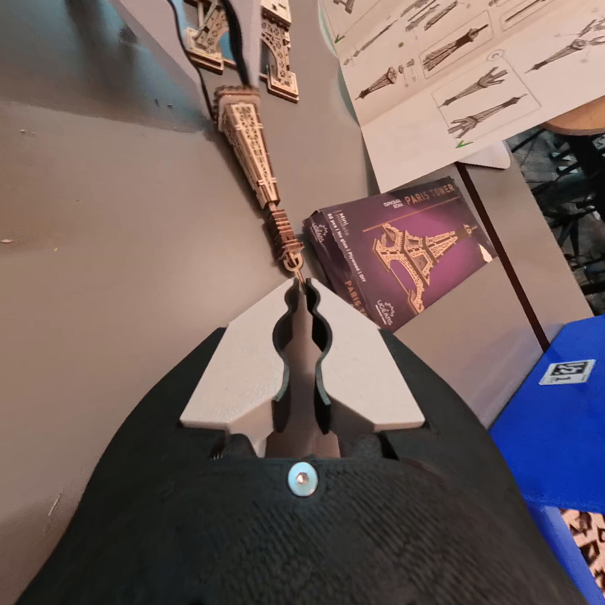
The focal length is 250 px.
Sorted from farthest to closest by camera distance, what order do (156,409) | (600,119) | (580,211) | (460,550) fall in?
(580,211) > (600,119) > (156,409) > (460,550)

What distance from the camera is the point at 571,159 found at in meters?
2.628

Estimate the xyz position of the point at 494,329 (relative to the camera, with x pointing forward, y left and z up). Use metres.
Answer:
(0.241, -0.183, -0.026)

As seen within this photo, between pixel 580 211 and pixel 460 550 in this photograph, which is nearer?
pixel 460 550

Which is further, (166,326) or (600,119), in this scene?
(600,119)

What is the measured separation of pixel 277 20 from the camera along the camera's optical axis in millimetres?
170

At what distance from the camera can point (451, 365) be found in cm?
20.2

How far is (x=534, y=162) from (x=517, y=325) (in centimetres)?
337.3

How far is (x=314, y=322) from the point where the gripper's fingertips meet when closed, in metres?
0.053

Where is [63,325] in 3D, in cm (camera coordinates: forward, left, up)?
(10.6, 10.0, -0.9)

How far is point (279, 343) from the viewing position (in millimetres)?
101

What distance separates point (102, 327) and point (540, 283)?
0.429 meters

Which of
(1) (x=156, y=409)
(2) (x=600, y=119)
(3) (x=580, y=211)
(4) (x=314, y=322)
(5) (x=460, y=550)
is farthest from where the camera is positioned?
(3) (x=580, y=211)

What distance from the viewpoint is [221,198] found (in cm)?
15.5

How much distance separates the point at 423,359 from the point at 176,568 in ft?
0.618

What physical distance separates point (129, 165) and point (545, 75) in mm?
266

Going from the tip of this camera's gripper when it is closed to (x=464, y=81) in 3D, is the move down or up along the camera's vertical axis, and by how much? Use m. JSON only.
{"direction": "up", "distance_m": 0.154}

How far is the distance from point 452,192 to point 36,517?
0.339 metres

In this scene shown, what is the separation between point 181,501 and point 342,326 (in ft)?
0.220

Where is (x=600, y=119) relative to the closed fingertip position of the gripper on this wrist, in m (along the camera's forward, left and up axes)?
(0.027, -0.211, 0.115)

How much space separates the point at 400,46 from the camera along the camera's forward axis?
0.212m

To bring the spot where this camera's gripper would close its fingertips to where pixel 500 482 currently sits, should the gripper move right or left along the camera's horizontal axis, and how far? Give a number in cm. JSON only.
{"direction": "right", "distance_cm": 4.1}

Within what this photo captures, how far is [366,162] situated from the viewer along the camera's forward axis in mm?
227

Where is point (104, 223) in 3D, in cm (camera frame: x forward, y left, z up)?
(12.3, 9.6, 3.8)

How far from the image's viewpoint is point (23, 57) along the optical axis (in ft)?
0.417

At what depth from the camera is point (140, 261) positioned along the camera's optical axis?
0.126 m

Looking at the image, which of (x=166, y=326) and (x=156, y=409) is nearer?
(x=156, y=409)
